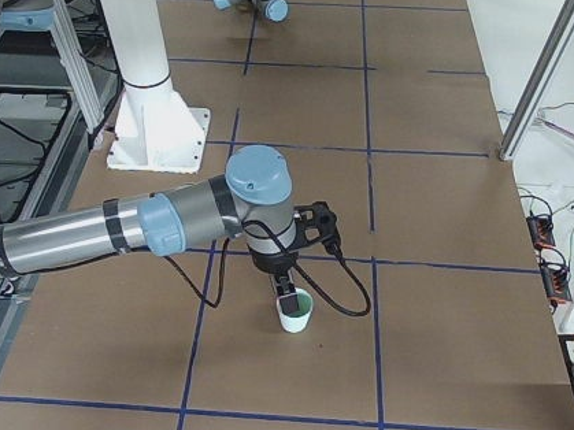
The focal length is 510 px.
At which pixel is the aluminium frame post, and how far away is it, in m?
(560, 51), 1.149 m
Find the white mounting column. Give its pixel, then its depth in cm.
(152, 128), 136.0 cm
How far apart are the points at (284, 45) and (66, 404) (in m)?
1.377
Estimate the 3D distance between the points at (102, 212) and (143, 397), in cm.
46.6
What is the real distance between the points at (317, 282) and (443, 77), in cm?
93.0
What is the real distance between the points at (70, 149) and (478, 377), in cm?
233.7
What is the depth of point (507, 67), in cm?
187.7
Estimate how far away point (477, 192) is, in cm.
137.3
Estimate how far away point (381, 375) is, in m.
1.066
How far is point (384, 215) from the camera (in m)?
1.323
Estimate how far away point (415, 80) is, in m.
1.664
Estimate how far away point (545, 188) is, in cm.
152.5
